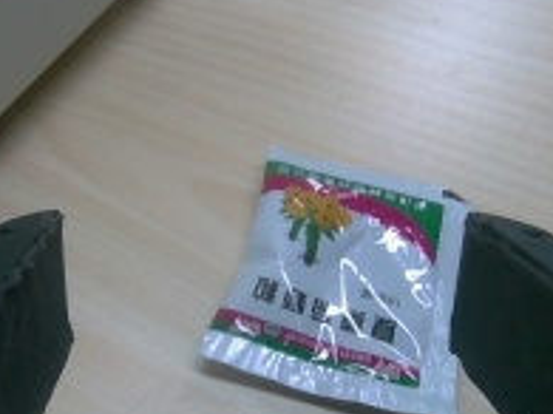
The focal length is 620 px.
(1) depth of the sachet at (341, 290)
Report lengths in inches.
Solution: 7.3 in
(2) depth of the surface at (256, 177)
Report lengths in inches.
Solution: 8.6 in
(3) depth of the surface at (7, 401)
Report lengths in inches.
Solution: 2.8 in
